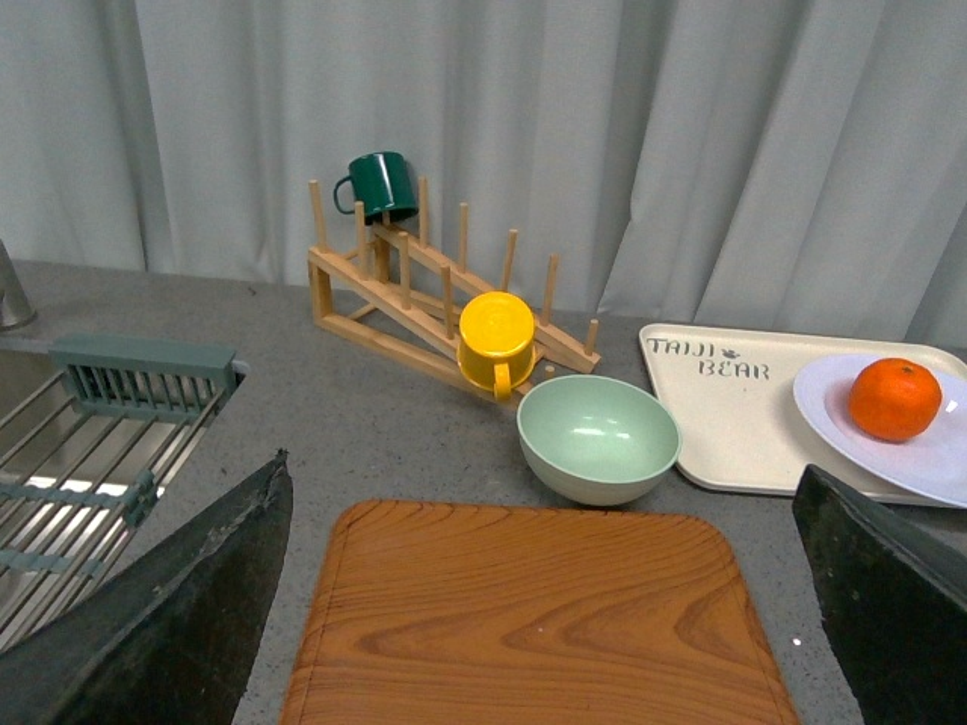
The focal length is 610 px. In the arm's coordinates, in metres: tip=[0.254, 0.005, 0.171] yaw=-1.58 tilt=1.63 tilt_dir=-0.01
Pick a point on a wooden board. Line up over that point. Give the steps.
Wooden board: pixel (494, 615)
Going straight down, the gripper lands: below the picture
Offset right in the picture ≈ 0.005 m
Offset up in the picture ≈ 0.200 m
Picture right, in the arm's axes = (cos(yaw), sin(yaw)) = (cos(-1.58), sin(-1.58)) = (-0.009, -1.000)
Picture up, in the arm's axes = (-sin(yaw), cos(yaw)) = (1.000, -0.009)
Move = offset right × picture right + offset up × picture up = 0.005 × (-0.009, -1.000) + 0.200 × (1.000, -0.009) = (0.200, -0.007) m
Goal = tip + move = (0.254, 0.005) + (0.200, -0.007) = (0.454, -0.002) m
Length of the move = √(0.200² + (-0.007)²) = 0.200 m
Already lined up (within 0.02 m)? 0.200 ≥ 0.02, so no
